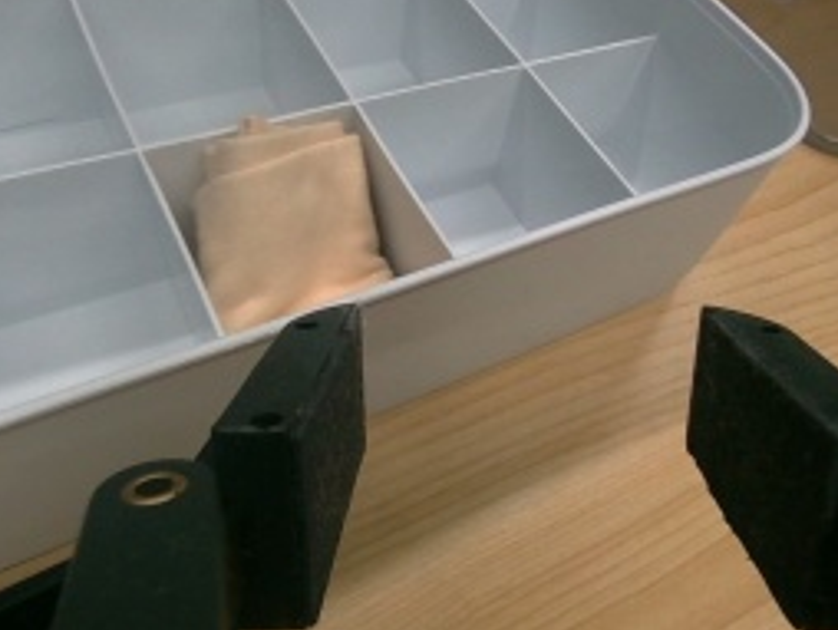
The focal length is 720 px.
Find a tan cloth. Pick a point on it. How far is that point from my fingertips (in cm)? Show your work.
Where the fingertips would meet: at (523, 368), depth ≈ 11.4 cm
Tan cloth: at (285, 212), depth ≈ 18.9 cm
Forward = object depth − fingertip depth = 18.9 − 11.4 = 7.5 cm
Right of the fingertips ≈ -5.6 cm
Down from the fingertips ≈ -3.6 cm
Distance = √(forward² + right² + down²) = √(7.5² + (-5.6)² + (-3.6)²) = 10.0 cm
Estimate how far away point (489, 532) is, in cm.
20.5
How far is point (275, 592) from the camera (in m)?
0.074
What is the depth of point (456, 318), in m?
0.179
